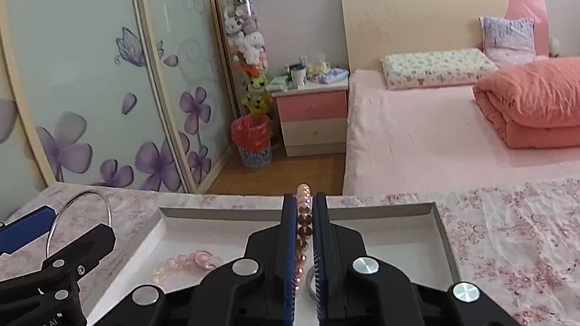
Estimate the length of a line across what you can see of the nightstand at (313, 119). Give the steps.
True size: about 46.5 cm
Edge pixels: (309, 82), (317, 154)
Apparent size = sqrt((317 - 309)^2 + (154 - 82)^2) = 72 px
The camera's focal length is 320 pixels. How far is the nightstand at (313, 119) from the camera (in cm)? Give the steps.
Depth = focal length * true size / apparent size = 320 * 46.5 / 72 = 206.7 cm
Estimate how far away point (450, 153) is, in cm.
104.4
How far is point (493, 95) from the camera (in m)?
1.212
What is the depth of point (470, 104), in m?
1.380
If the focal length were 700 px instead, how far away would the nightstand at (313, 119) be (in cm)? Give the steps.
Depth = focal length * true size / apparent size = 700 * 46.5 / 72 = 452.1 cm
